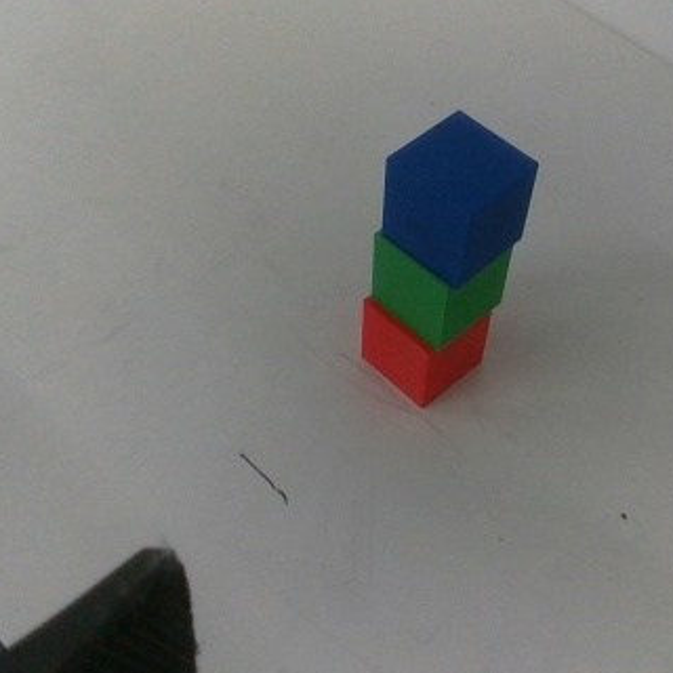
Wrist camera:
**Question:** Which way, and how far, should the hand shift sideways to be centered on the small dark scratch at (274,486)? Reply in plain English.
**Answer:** Measured sideways from the fingers, the position of the small dark scratch at (274,486) is 8.6 cm left.

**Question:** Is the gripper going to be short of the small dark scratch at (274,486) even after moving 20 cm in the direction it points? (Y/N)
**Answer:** Y

